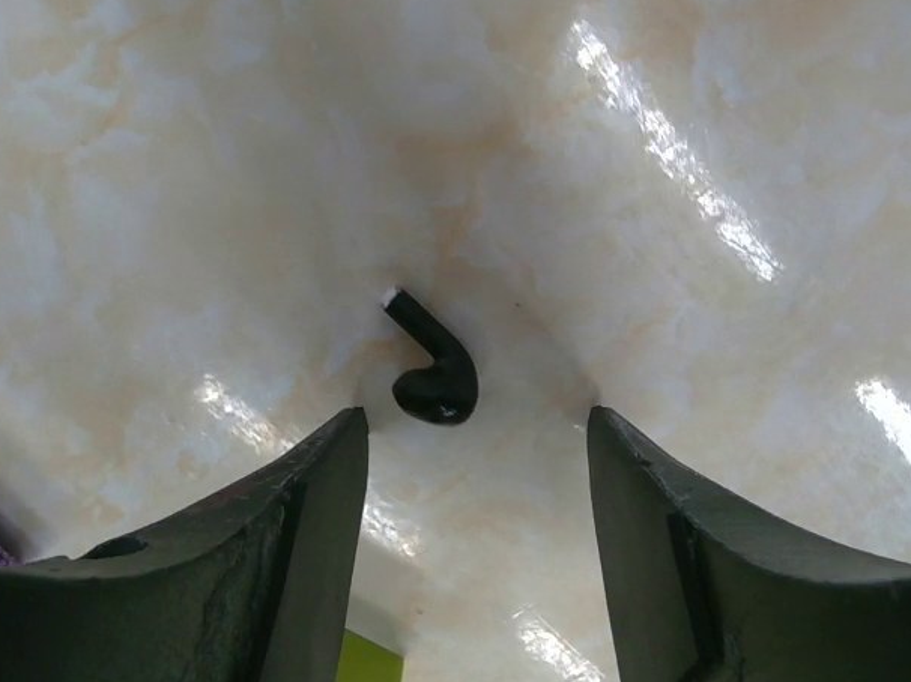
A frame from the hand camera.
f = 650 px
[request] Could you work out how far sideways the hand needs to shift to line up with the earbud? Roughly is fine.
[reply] 1 cm left
